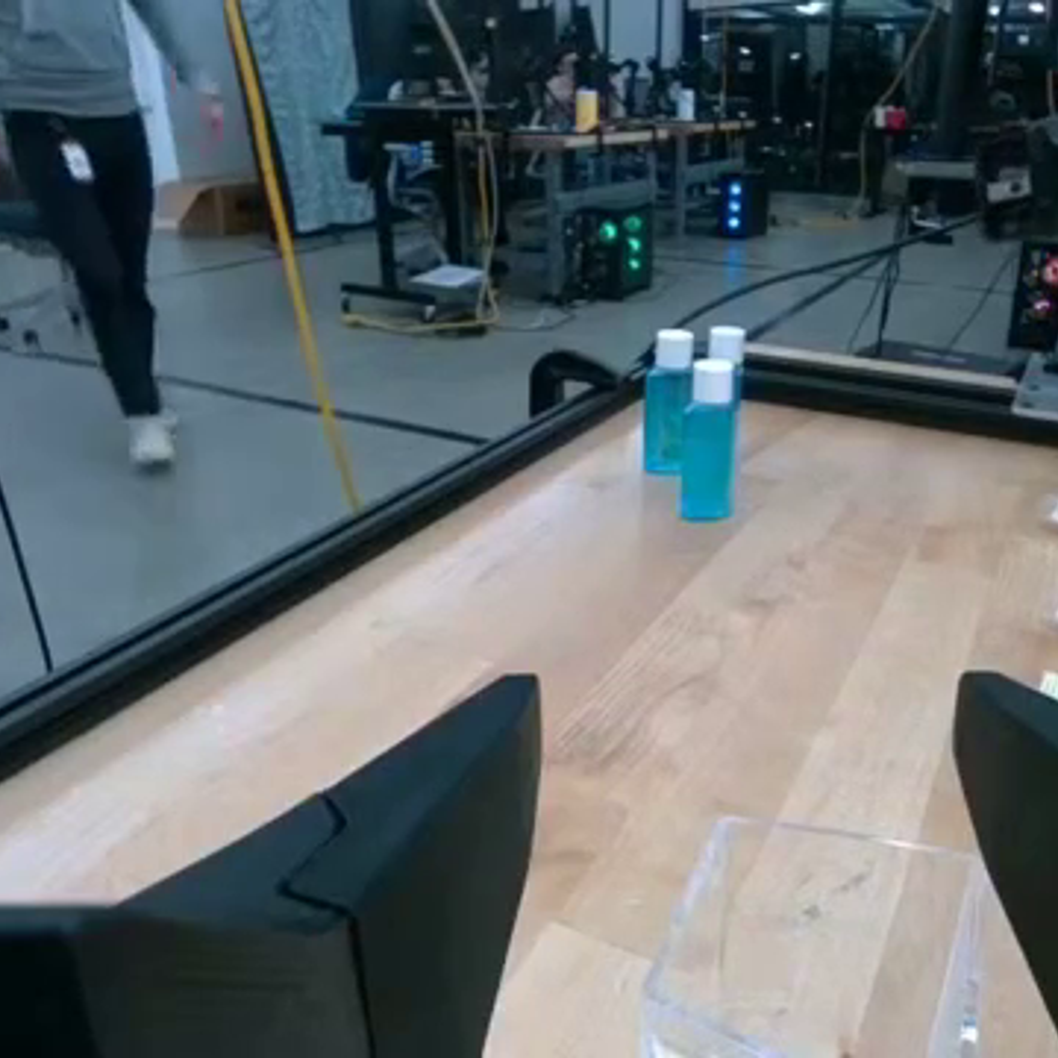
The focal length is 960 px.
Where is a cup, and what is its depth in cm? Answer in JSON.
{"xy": [809, 941], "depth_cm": 28.3}
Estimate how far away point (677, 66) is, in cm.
512.3
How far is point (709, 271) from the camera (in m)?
5.51
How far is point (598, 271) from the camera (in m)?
5.09
